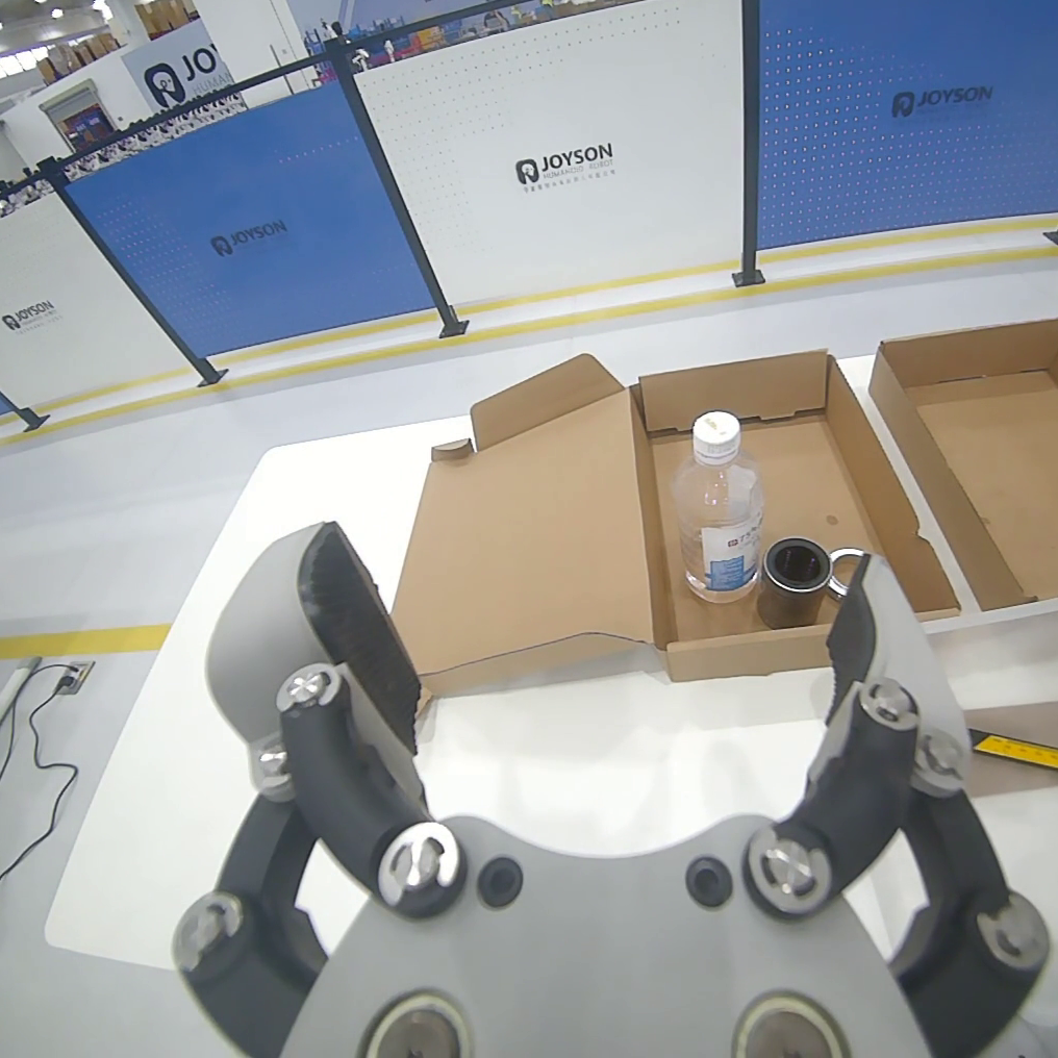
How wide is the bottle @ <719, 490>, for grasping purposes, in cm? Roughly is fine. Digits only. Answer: 6
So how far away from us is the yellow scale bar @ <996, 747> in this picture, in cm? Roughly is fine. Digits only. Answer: 33
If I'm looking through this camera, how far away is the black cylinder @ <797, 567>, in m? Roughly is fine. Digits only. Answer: 0.38
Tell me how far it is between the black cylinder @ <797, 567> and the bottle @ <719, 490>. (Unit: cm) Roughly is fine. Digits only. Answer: 10
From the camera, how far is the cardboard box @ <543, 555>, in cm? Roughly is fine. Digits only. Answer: 46
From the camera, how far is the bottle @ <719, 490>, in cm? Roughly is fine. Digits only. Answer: 34
